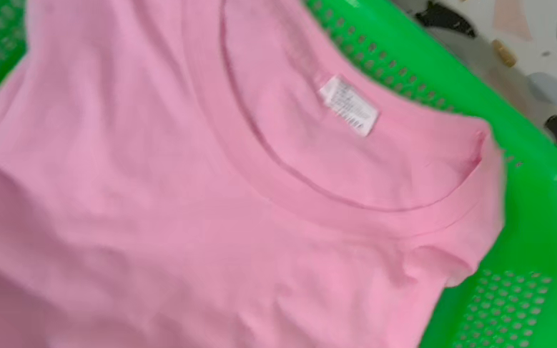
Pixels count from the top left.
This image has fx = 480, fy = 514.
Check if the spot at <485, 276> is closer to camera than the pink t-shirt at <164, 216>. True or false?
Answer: false
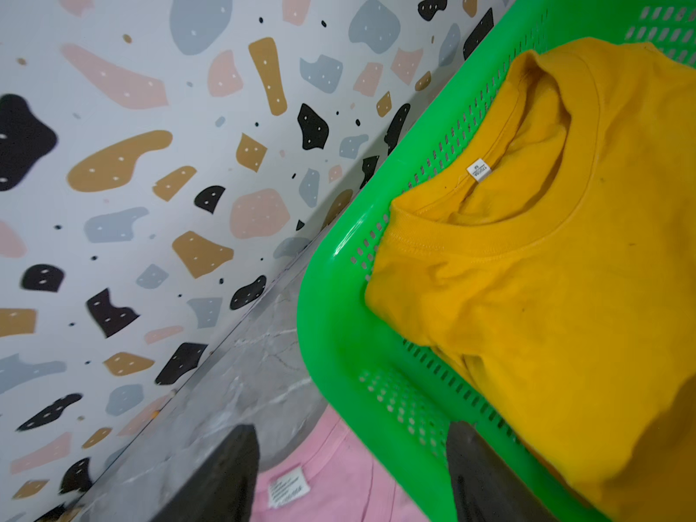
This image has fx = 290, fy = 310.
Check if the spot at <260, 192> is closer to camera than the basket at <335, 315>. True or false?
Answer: false
